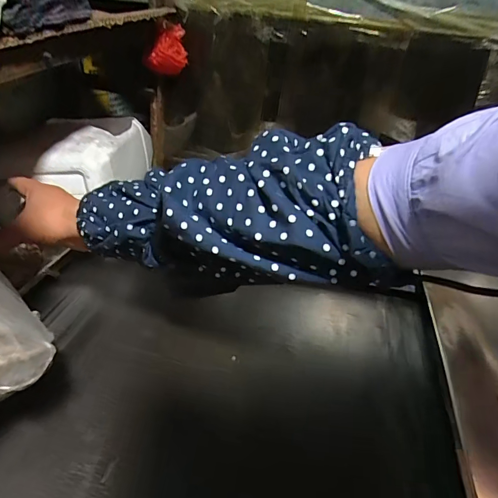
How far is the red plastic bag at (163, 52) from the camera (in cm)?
58.6
